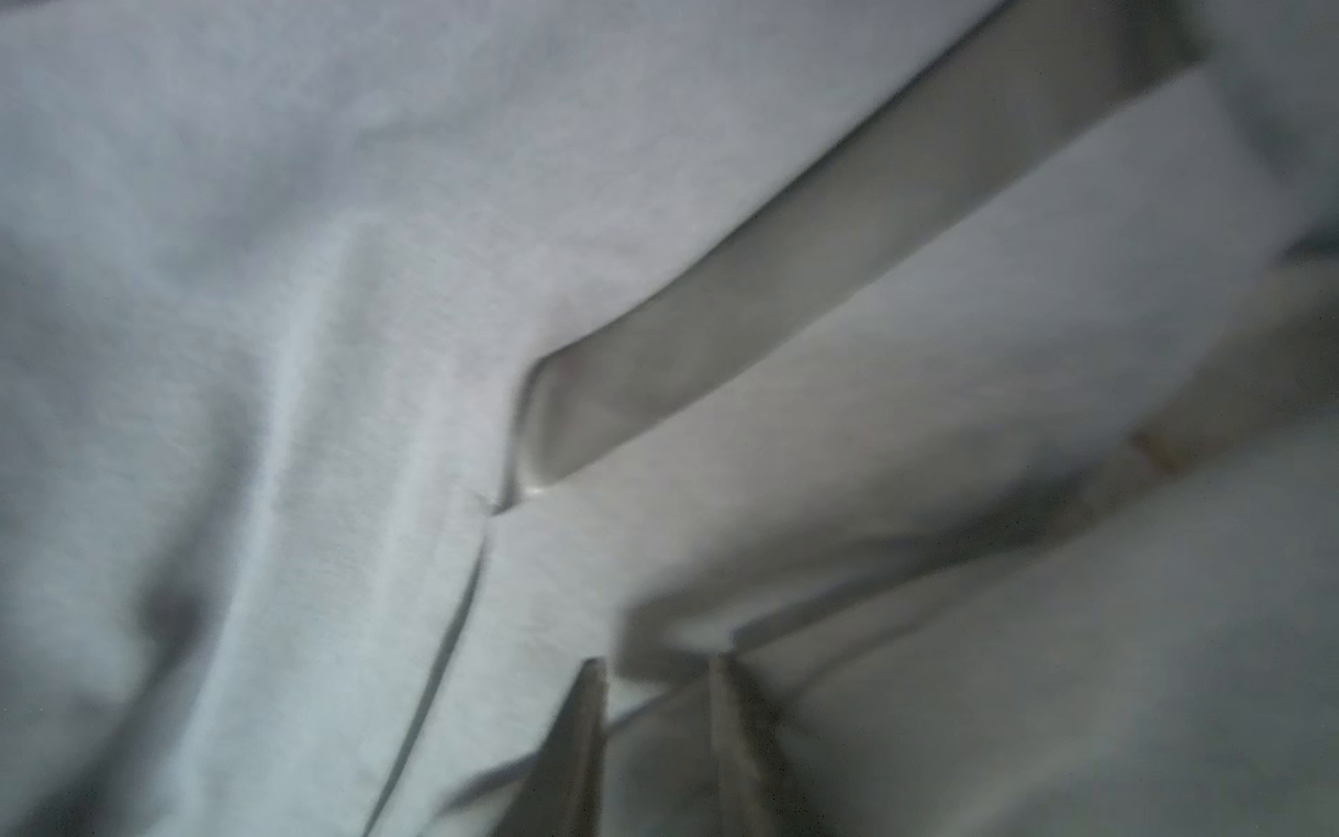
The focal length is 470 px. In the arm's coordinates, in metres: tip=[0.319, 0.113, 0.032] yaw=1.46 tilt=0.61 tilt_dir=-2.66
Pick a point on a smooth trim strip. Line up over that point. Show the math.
Smooth trim strip: pixel (796, 252)
Going straight down, the gripper lands at: (677, 649)
Gap right in the picture: about 0.028 m
Gap up in the picture: about 0.082 m
Picture right, in the arm's axes = (cos(yaw), sin(yaw)) = (cos(1.46), sin(1.46)) = (0.111, 0.994)
Picture up, in the arm's axes = (-sin(yaw), cos(yaw)) = (-0.994, 0.111)
Move = gap right * picture right + gap up * picture up = 0.028 * (0.111, 0.994) + 0.082 * (-0.994, 0.111) = (-0.078, 0.037) m
Goal = tip + move = (0.319, 0.113) + (-0.078, 0.037) = (0.241, 0.150) m
Distance to move = sqrt((-0.078)^2 + 0.037^2) = 0.086 m
Lined up to begin with (within 0.02 m)? 0.086 >= 0.02, so no
